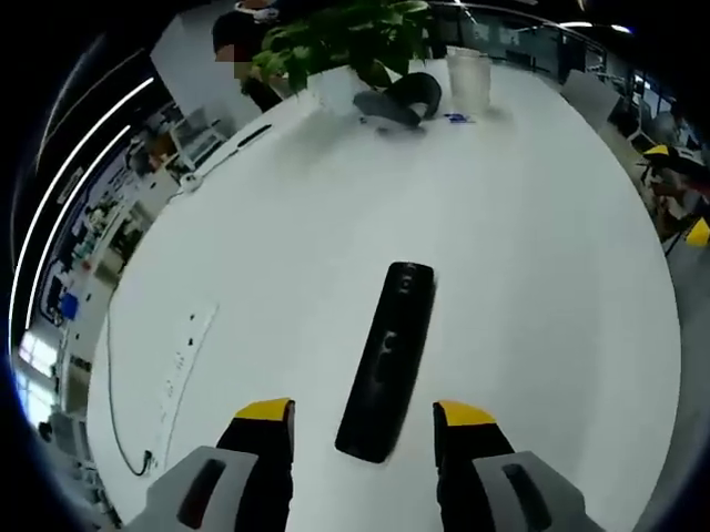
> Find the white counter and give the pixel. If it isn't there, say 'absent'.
<533, 287>
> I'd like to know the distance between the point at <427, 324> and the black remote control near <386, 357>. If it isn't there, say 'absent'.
about 0.042 m
